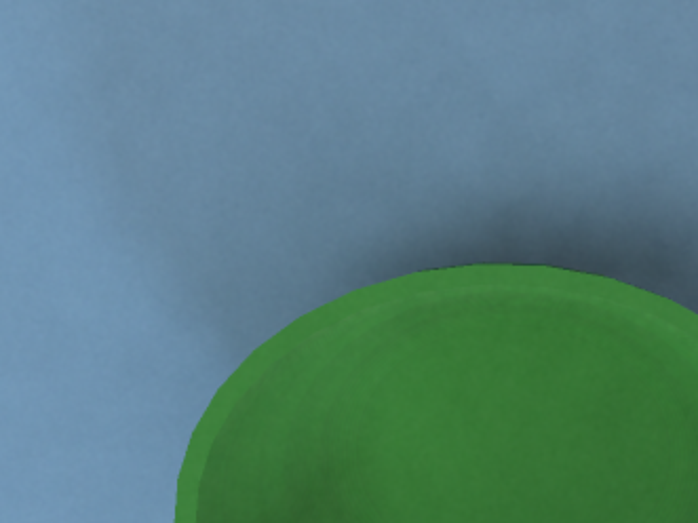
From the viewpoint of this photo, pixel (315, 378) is 18.0 cm away.
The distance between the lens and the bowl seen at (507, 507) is 19.6 cm.
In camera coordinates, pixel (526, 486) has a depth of 19.4 cm.
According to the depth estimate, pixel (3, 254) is 19.2 cm from the camera.
